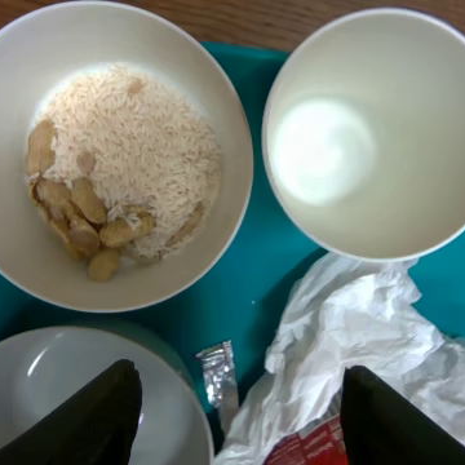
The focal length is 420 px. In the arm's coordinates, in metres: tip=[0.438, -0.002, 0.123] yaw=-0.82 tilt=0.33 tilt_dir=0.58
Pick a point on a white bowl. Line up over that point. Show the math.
White bowl: pixel (76, 34)
Where the gripper would land: (227, 266)
Gap right in the picture ~ -0.062 m
Gap up in the picture ~ 0.104 m
Picture right, in the arm's axes = (cos(yaw), sin(yaw)) = (cos(-0.82), sin(-0.82)) = (0.682, -0.731)
Picture up, in the arm's axes = (-sin(yaw), cos(yaw)) = (0.731, 0.682)
Move = gap right * picture right + gap up * picture up = -0.062 * (0.682, -0.731) + 0.104 * (0.731, 0.682) = (0.034, 0.116) m
Target = tip + move = (0.438, -0.002) + (0.034, 0.116) = (0.472, 0.114) m
Distance to move = sqrt(0.034**2 + 0.116**2) = 0.121 m
Already lined up (within 0.02 m)? 0.121 >= 0.02, so no
